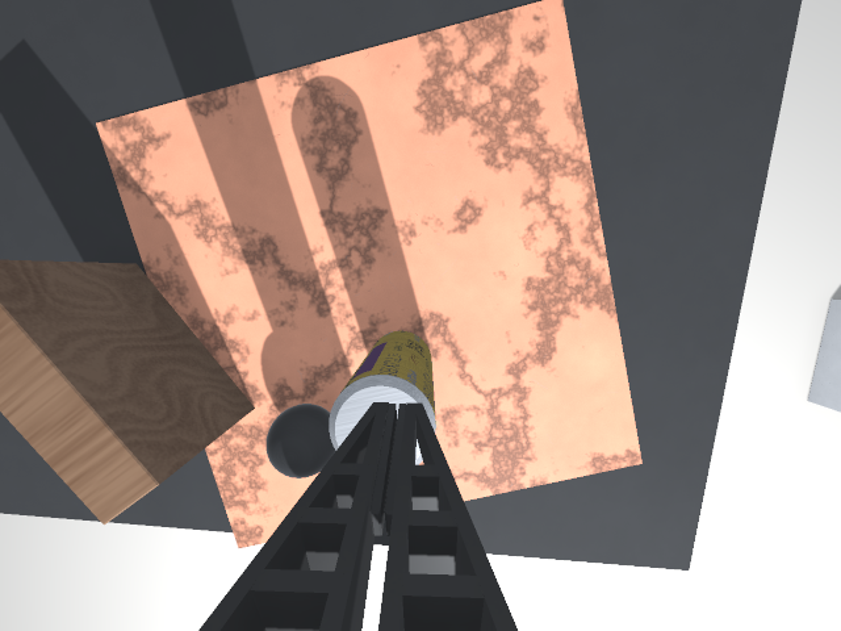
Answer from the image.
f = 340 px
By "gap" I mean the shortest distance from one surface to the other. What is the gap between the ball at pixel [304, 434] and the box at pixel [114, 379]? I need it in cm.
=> 3
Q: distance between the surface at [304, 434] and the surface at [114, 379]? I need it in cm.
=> 12
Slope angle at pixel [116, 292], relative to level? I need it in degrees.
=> 90
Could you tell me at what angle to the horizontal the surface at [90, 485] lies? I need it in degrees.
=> 0
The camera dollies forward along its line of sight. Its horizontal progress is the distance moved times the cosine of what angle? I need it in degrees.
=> 83
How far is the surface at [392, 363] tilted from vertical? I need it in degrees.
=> 0
